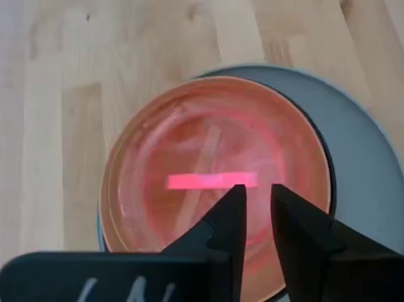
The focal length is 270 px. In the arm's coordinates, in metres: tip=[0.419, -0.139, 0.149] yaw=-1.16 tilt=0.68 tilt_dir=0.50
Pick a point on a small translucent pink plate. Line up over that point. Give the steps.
Small translucent pink plate: at (213, 168)
Where the gripper would land: (256, 221)
Gap right in the image ≈ -0.035 m
Gap up in the image ≈ 0.043 m
Image right, in the arm's axes = (cos(yaw), sin(yaw)) = (cos(-1.16), sin(-1.16)) = (0.399, -0.917)
Image up, in the arm's axes = (-sin(yaw), cos(yaw)) = (0.917, 0.399)
Move = gap right × image right + gap up × image up = -0.035 × (0.399, -0.917) + 0.043 × (0.917, 0.399) = (0.025, 0.049) m
Target = tip + move = (0.419, -0.139) + (0.025, 0.049) = (0.444, -0.090) m
Distance to move = √(0.025² + 0.049²) = 0.055 m
Already lined up (within 0.02 m)? 0.055 ≥ 0.02, so no
